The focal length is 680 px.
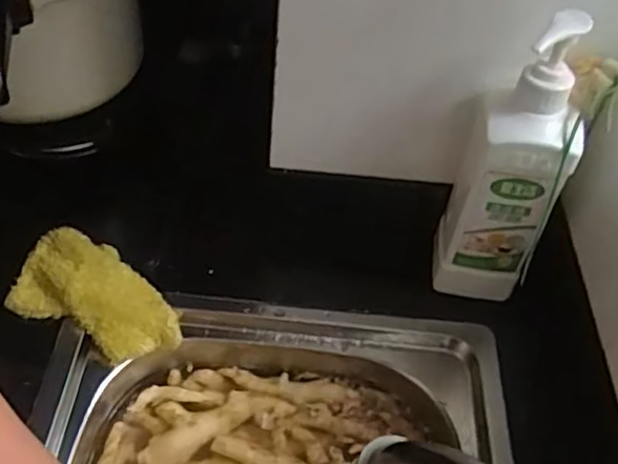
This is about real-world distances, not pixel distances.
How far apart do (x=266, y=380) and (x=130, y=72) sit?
38.1 centimetres

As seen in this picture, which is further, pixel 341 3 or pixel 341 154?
pixel 341 154

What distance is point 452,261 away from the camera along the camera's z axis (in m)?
0.664

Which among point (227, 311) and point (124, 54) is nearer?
point (227, 311)

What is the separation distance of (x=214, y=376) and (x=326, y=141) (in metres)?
0.261

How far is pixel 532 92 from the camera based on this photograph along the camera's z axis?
547 mm

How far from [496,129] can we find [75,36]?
460mm

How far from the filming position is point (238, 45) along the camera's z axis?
964 millimetres

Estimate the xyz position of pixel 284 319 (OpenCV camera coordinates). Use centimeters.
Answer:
(-2.6, 8.7, 66.5)

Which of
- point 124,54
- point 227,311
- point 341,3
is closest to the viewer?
point 341,3

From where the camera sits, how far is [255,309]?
667mm

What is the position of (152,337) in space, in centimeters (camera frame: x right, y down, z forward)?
(-14.8, 10.0, 62.7)

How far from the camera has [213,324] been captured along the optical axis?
2.176 feet

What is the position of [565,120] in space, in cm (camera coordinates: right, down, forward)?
(20.4, -8.9, 56.7)

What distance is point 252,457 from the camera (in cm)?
62.4

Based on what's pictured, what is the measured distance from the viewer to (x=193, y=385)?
2.205 feet

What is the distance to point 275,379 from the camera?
68.7cm

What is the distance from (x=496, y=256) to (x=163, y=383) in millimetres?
348

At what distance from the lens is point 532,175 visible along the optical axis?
0.575 meters

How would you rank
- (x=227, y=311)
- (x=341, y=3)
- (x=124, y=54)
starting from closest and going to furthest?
1. (x=341, y=3)
2. (x=227, y=311)
3. (x=124, y=54)

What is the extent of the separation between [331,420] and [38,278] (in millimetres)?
317
